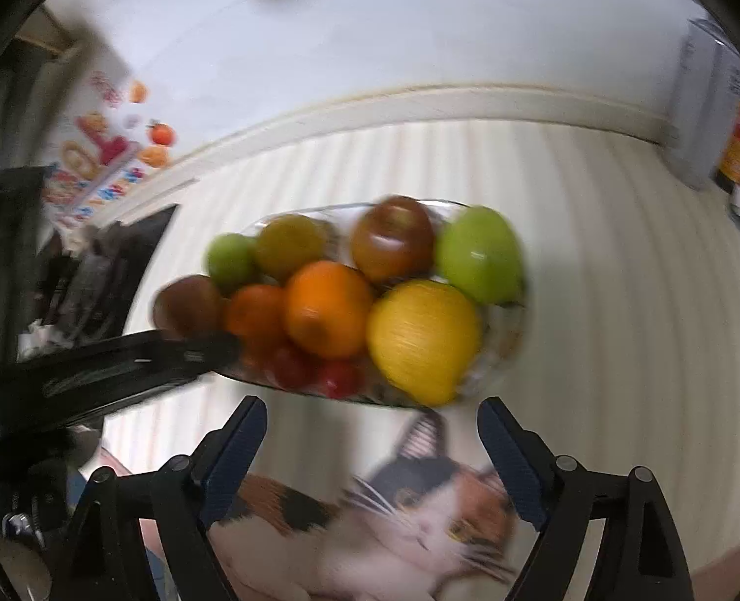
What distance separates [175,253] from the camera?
0.366 metres

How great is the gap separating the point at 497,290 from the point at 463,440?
9.8 centimetres

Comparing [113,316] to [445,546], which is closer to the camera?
[445,546]

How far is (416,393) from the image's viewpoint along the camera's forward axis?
154mm

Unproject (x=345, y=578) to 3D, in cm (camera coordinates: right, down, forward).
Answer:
(-1.8, 19.6, 14.7)

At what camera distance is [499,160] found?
268 mm

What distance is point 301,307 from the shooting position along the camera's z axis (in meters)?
0.178

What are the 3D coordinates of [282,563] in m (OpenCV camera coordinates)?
(-0.069, 0.202, 0.161)

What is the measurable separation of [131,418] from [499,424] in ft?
1.302

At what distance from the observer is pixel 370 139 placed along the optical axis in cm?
33.7

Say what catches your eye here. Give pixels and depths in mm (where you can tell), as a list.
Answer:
- glass bowl (506, 350)
- colourful package (98, 156)
- yellow citrus (425, 341): 146 mm
- cat (422, 525): 155 mm
- tall container (708, 107)

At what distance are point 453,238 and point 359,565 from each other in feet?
0.744

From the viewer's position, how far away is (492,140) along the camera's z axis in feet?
0.927

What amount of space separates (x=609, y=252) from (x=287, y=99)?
0.405m

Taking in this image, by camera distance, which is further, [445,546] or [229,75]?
[229,75]

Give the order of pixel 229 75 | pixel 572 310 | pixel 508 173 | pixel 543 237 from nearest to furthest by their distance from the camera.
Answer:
pixel 572 310, pixel 543 237, pixel 508 173, pixel 229 75

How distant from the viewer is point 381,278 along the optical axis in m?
0.192

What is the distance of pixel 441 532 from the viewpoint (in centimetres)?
15.0
